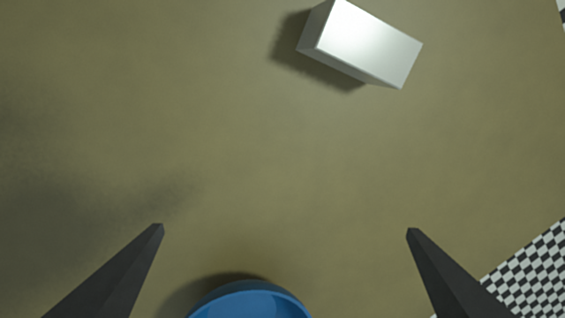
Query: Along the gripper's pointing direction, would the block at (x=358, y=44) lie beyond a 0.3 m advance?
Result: no
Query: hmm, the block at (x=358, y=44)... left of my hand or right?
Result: right
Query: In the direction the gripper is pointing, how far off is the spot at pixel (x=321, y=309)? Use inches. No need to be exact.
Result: 5
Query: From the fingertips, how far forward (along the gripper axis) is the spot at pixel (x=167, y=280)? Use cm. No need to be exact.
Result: 11
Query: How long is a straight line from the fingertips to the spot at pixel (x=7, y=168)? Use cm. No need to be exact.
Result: 23
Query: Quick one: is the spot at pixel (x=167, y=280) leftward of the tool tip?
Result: yes
